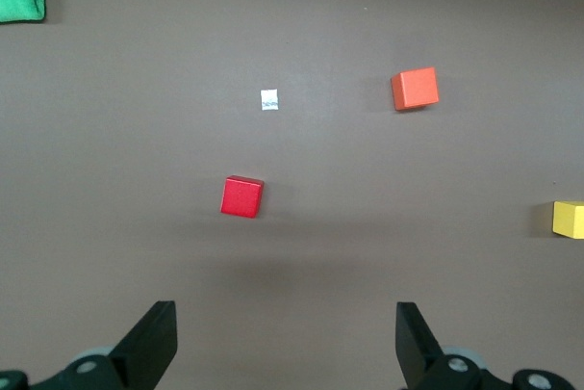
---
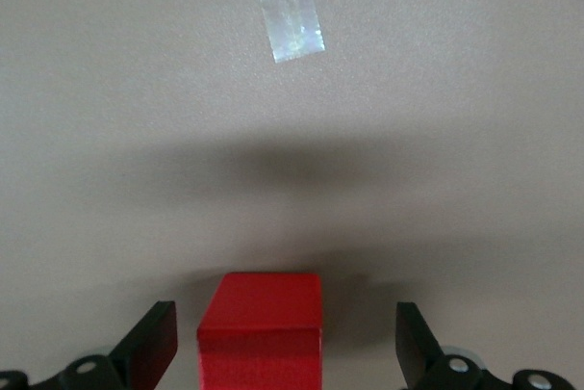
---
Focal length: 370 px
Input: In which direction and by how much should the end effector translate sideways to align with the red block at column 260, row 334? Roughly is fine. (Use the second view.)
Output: 1 cm to the left
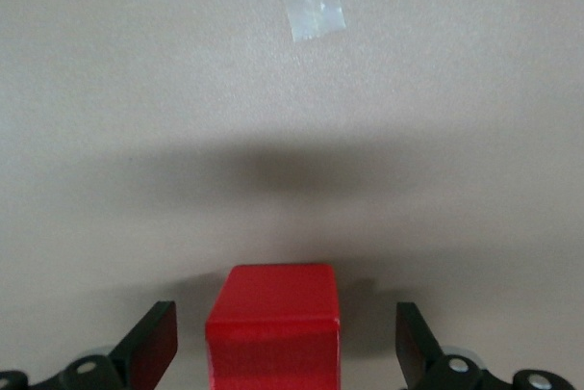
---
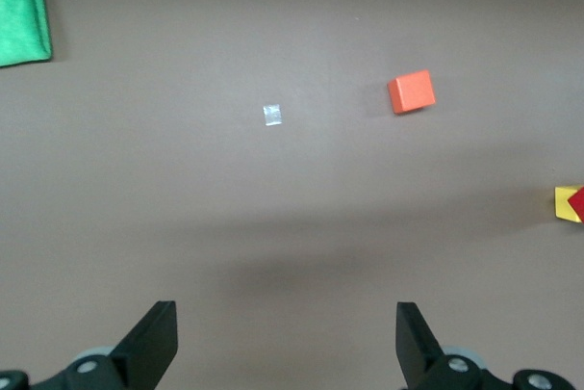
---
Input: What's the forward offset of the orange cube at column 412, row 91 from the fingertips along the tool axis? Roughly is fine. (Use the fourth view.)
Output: 39 cm
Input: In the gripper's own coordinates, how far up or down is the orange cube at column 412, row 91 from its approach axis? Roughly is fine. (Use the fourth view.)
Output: 14 cm up
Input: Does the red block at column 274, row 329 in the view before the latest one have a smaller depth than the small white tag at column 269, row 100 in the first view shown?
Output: yes
